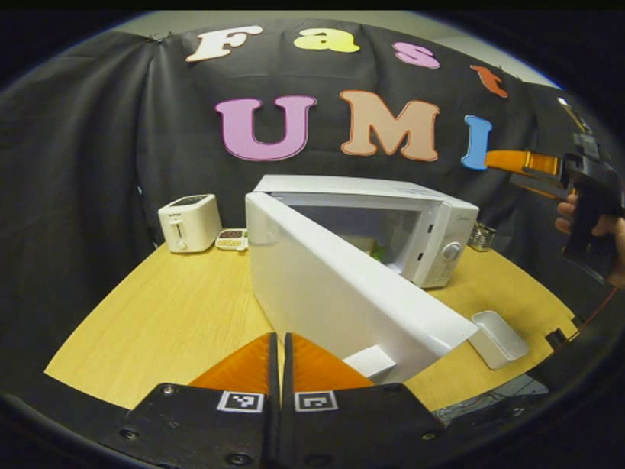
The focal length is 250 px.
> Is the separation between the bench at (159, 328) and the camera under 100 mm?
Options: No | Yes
No
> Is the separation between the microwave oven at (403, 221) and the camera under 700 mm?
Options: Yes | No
Yes
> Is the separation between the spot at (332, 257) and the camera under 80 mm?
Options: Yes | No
No
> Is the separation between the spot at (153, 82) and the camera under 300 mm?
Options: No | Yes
No
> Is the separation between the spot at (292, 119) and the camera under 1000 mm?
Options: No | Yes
Yes
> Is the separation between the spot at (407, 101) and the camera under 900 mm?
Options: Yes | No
Yes
